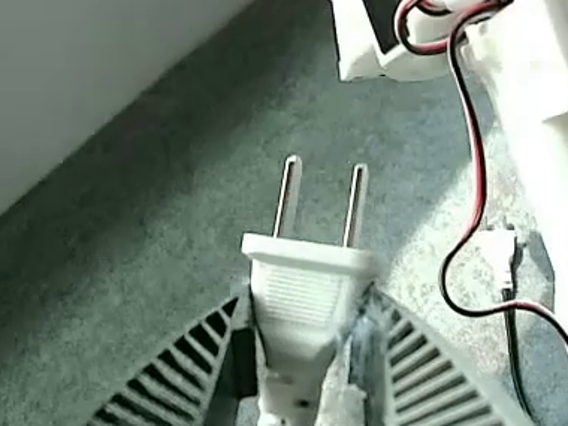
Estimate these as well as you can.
Please give distance of the white two-prong plug at pixel (302, 292) from the pale wall at pixel (5, 48). [mm] Roughly is fine. Number only.
=> 411
camera to the white two-prong plug at pixel (302, 292) distance pls
[mm] Roughly is fine. Number only.
=> 129
distance camera the pale wall at pixel (5, 48)
[mm] Roughly is fine. Number only.
=> 468
For this photo, is pixel (511, 346) or pixel (314, 90) closer to the camera?
=> pixel (511, 346)
Quick one: depth of pixel (213, 186) (mm)? Roughly is fine. Number only.
=> 506
Range to pixel (314, 319) (mm)? Roughly is fine. Number only.
=> 128
From this vantage point, how far off is pixel (399, 85) (mm)? Roughly is fine. Number only.
=> 543
